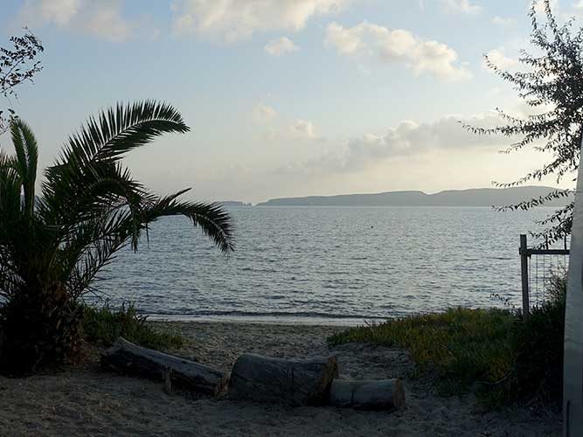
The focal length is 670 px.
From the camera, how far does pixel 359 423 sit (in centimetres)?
708

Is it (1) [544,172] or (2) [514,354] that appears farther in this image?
(1) [544,172]

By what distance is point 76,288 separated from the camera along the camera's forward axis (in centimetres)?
924

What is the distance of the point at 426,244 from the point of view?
62.6 metres

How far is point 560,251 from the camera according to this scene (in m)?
7.98

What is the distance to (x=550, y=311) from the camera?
7364 mm

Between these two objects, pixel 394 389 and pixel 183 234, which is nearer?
pixel 394 389

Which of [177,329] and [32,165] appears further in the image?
[177,329]

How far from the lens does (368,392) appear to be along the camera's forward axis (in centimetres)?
754

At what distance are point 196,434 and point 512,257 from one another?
43850 mm

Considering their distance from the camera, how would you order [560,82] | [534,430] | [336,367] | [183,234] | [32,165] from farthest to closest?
[183,234], [560,82], [32,165], [336,367], [534,430]

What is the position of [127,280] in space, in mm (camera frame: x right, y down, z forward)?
(-7591, 2890, 31102)

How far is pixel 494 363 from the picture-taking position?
7712mm

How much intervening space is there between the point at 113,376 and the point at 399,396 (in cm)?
368

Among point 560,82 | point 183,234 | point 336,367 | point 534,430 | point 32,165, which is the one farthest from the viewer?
point 183,234

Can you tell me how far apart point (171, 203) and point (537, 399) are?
17.2 ft

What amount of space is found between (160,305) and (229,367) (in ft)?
44.8

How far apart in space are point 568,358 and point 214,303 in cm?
2195

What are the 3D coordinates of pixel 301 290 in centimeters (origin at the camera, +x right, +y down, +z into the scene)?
(43, 297, 2756)

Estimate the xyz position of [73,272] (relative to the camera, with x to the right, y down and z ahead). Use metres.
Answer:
(-2.98, 0.74, 9.23)

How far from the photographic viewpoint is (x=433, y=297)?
26.4 metres

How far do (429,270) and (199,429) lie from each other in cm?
3226

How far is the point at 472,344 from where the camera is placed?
8.97 m
